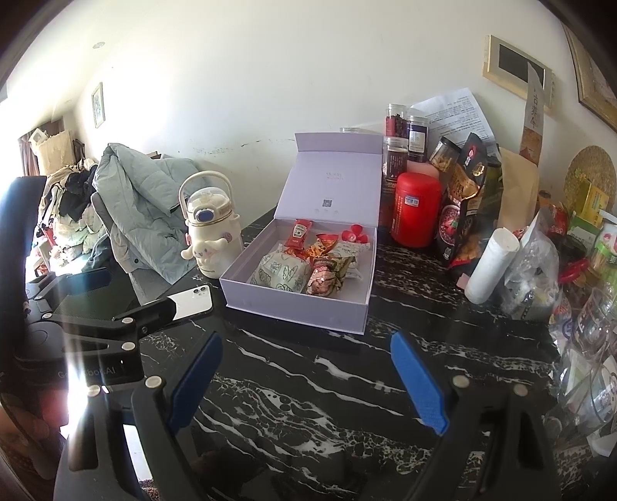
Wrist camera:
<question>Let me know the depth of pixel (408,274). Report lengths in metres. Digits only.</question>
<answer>0.423</answer>
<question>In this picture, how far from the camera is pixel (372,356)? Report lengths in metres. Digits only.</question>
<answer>0.291</answer>
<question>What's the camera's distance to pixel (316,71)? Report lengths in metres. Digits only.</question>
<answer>0.535</answer>
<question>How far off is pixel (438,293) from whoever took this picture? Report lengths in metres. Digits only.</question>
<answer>0.376</answer>
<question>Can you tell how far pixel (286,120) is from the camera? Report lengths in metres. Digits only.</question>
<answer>0.676</answer>
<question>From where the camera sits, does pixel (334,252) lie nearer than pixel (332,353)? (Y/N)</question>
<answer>N</answer>
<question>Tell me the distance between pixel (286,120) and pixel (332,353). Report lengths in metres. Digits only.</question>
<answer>0.714</answer>
